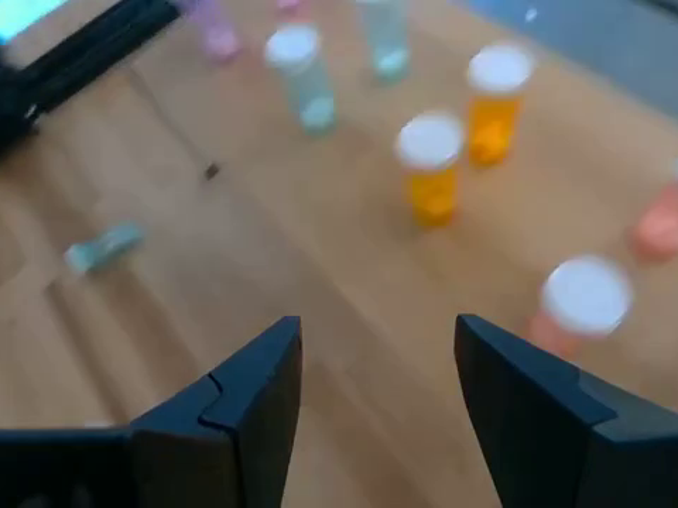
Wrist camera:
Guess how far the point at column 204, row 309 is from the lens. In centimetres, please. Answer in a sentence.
The point at column 204, row 309 appears at a camera distance of 41.3 centimetres.
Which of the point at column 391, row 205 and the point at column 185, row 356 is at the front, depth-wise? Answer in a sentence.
Comparing the point at column 391, row 205 with the point at column 185, row 356, the nearer to the camera is the point at column 391, row 205.
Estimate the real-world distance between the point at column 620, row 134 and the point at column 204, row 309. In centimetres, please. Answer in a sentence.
The Euclidean distance from the point at column 620, row 134 to the point at column 204, row 309 measures 34.2 centimetres.
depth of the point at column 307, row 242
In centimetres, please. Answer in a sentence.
The distance from the camera to the point at column 307, row 242 is 25.8 centimetres.
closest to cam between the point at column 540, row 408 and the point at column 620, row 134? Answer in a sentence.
The nearer to the camera, of the point at column 540, row 408 and the point at column 620, row 134, is the point at column 540, row 408.
